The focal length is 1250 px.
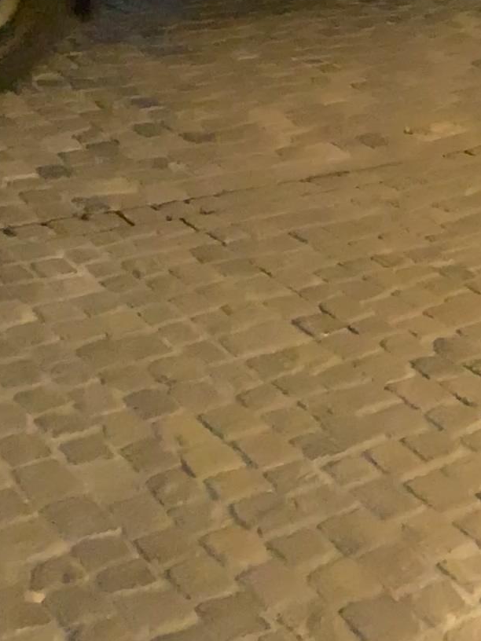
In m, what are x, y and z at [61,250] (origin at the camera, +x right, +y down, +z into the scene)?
(-0.43, -0.17, 2.97)

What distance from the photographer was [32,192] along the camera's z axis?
328 centimetres

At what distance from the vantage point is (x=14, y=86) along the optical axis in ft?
12.8

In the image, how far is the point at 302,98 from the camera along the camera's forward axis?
419 cm

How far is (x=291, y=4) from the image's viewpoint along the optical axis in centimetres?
503

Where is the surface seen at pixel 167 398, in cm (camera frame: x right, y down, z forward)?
(-14, 15, 241)

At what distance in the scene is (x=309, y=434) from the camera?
236cm

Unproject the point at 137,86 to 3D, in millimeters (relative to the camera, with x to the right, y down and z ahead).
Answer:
(-333, -764, 4063)

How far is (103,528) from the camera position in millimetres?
2029

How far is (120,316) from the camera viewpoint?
2703 mm

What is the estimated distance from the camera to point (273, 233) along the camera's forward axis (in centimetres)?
321

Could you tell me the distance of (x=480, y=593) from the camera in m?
2.01
